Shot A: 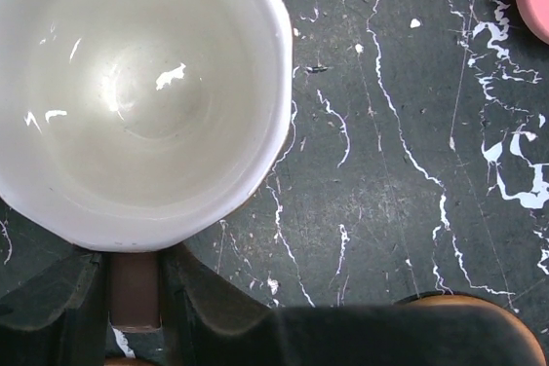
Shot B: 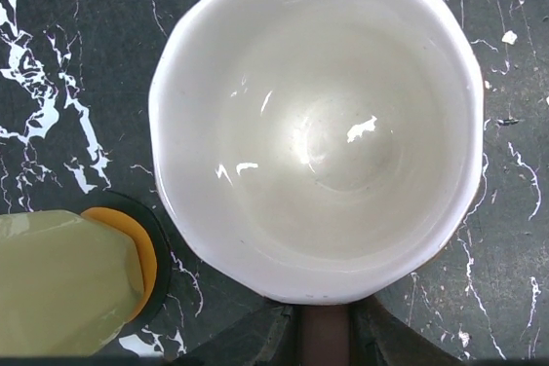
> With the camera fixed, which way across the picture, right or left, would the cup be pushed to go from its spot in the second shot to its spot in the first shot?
left
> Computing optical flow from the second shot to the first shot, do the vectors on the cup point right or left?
left
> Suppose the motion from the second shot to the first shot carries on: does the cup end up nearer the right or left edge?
left
